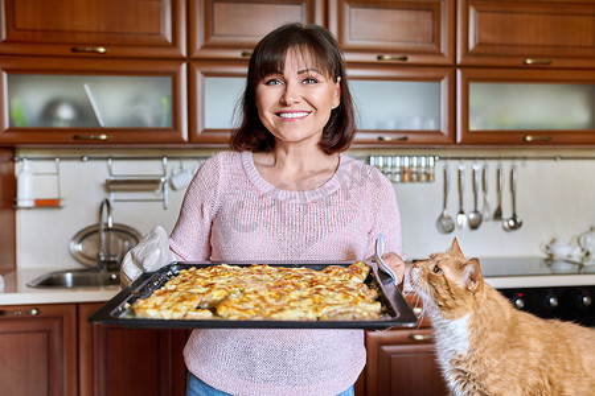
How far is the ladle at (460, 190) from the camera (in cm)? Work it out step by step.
Edge pixels: (461, 164), (461, 228)
Actual size ≈ 35.2 cm
Size in the image = 228 − 164 = 64 px
Focal length ≈ 550 px
Distance = focal length × actual size ÷ size in the image = 550 × 35.2 ÷ 64 = 302.5 cm
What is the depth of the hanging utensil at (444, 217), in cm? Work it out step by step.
Edge pixels: (444, 164), (453, 231)
Actual size ≈ 37.5 cm
Size in the image = √((453 − 444)² + (231 − 164)²) = 68 px
Distance = focal length × actual size ÷ size in the image = 550 × 37.5 ÷ 68 = 303.3 cm
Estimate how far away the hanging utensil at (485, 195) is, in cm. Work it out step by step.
Edge pixels: (483, 164), (487, 220)
Actual size ≈ 31.2 cm
Size in the image = √((487 − 483)² + (220 − 164)²) = 56 px
Distance = focal length × actual size ÷ size in the image = 550 × 31.2 ÷ 56 = 306.4 cm
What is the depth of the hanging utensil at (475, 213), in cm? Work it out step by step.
Edge pixels: (475, 166), (470, 229)
Actual size ≈ 35.5 cm
Size in the image = √((475 − 470)² + (229 − 166)²) = 63 px
Distance = focal length × actual size ÷ size in the image = 550 × 35.5 ÷ 63 = 309.9 cm
